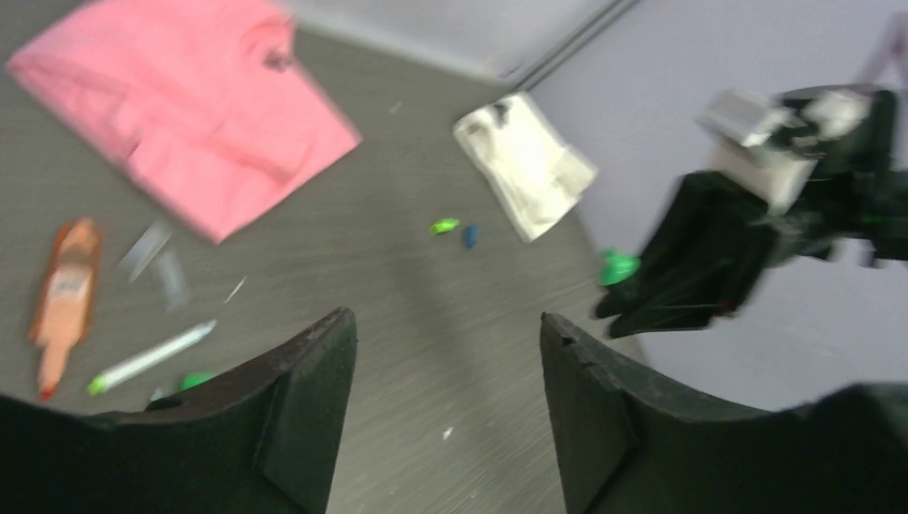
What direction, left or right, puts the gripper in line with the green cap at (622, 265)?
Right.
Going 200 millimetres along the direction the fingers point: short of the green cap at (622, 265) still? Yes or no?
No.
How far must the arm move sideways so the gripper is aligned with the orange highlighter? No need to be exact.
239 millimetres left.
how far ahead along the gripper direction is the white blue-tipped pen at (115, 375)
No need to be exact.
49 millimetres.
distance left right from fingers to the white blue-tipped pen? No need to be exact.
213 millimetres left.
